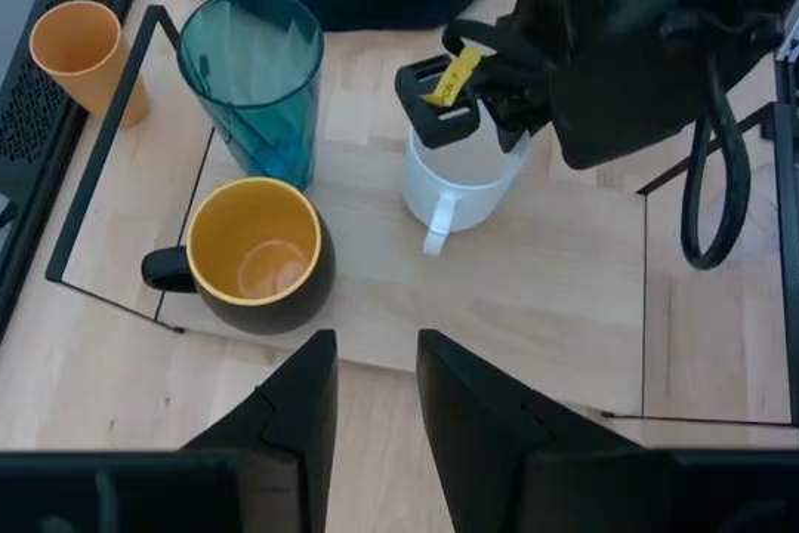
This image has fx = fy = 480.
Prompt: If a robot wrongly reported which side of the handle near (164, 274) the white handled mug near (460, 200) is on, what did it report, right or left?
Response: left

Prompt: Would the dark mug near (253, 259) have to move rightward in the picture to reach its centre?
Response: yes

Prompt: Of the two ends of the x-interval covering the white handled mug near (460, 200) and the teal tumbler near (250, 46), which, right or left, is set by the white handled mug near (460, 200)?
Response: right

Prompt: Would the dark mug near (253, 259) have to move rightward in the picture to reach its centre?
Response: yes

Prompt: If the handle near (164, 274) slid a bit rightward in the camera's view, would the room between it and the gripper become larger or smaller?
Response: smaller

